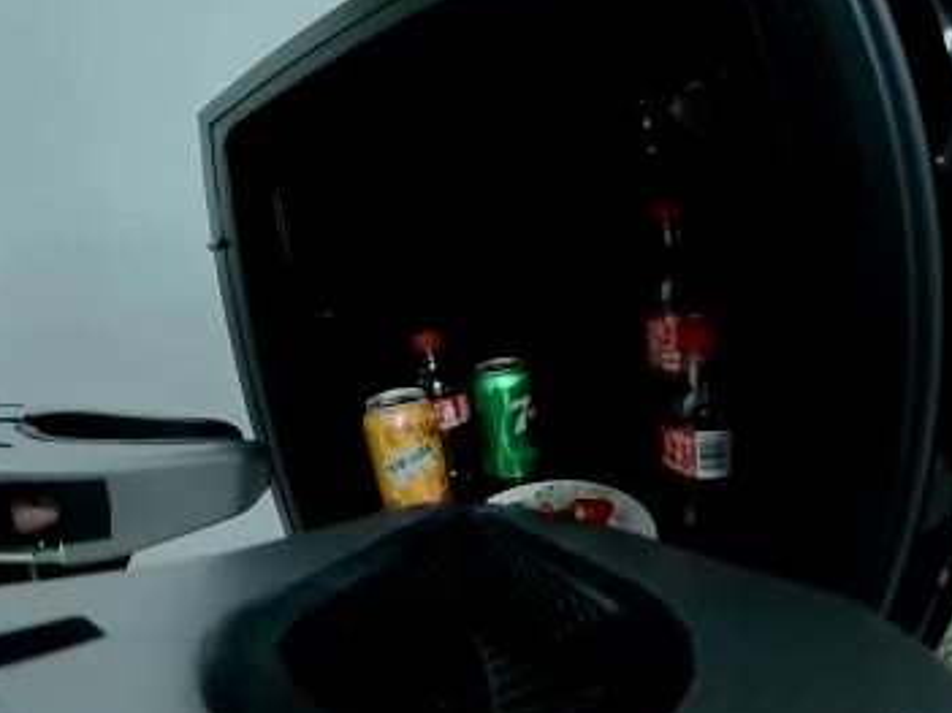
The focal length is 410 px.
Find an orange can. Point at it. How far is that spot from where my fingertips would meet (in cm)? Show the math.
Where the fingertips would meet: at (441, 501), depth ≈ 10.7 cm
Orange can: at (402, 435), depth ≈ 31.9 cm
Ahead = object depth - fingertip depth = 31.9 - 10.7 = 21.2 cm
Right of the fingertips ≈ -4.5 cm
Down from the fingertips ≈ 4.8 cm
Distance = sqrt(ahead^2 + right^2 + down^2) = sqrt(21.2^2 + (-4.5)^2 + 4.8^2) = 22.2 cm
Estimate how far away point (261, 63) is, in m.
0.231
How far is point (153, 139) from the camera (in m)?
0.477
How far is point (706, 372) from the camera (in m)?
0.232
